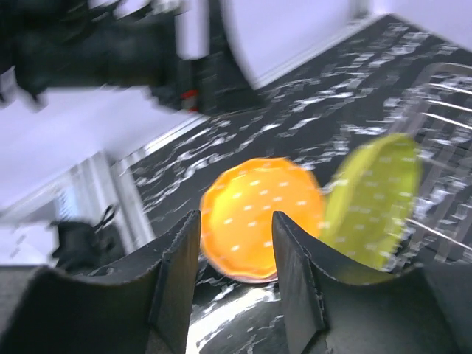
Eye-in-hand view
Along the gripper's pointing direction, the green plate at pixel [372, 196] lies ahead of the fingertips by 106 millimeters.
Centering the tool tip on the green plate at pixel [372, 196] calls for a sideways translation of 148 millimeters to the right.
